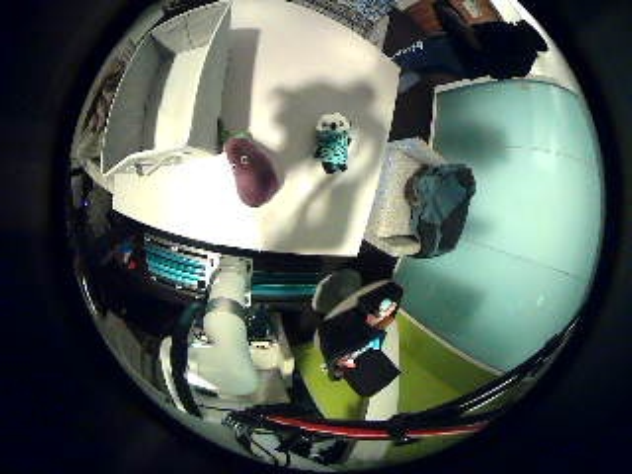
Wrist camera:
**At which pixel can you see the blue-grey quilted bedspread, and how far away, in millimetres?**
I'd need a view that shows the blue-grey quilted bedspread, and this one doesn't.

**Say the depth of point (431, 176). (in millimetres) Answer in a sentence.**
The z-distance from the camera to point (431, 176) is 1023mm.

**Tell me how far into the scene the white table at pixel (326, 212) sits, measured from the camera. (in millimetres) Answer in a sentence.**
Seen from the camera, the white table at pixel (326, 212) lies at a depth of 417mm.

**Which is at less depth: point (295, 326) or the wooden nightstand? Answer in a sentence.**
I don't see the wooden nightstand anywhere in the frame.

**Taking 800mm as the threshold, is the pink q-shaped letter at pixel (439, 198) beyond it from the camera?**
I can't tell, because I don't see any pink q-shaped letter.

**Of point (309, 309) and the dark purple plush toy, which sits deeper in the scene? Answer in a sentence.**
Comparing how far point (309, 309) and the dark purple plush toy are from the camera, the farther is point (309, 309).

